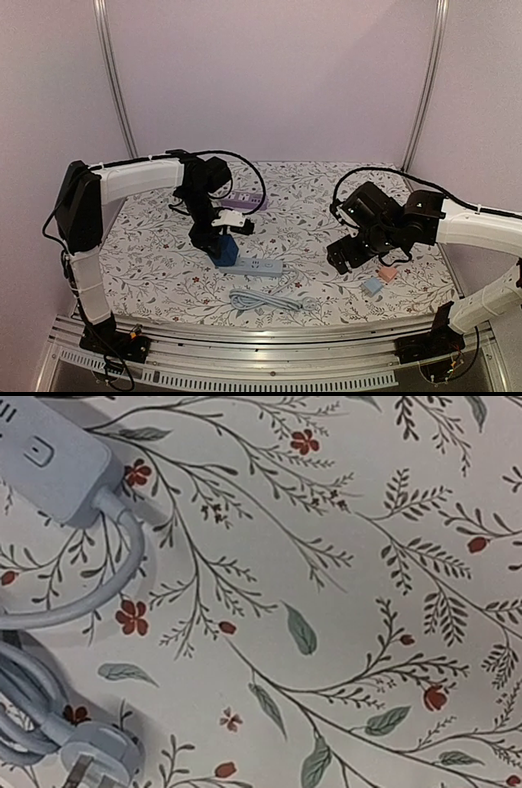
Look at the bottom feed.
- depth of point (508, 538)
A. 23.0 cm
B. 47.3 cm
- A. 23.0 cm
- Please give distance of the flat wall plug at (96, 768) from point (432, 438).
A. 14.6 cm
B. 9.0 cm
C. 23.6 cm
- C. 23.6 cm
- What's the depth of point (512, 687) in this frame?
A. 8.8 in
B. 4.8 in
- A. 8.8 in
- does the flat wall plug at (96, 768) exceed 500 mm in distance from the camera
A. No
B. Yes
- A. No
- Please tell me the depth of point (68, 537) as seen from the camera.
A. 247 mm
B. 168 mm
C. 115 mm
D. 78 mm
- A. 247 mm
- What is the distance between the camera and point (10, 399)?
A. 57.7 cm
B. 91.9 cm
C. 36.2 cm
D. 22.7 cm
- D. 22.7 cm
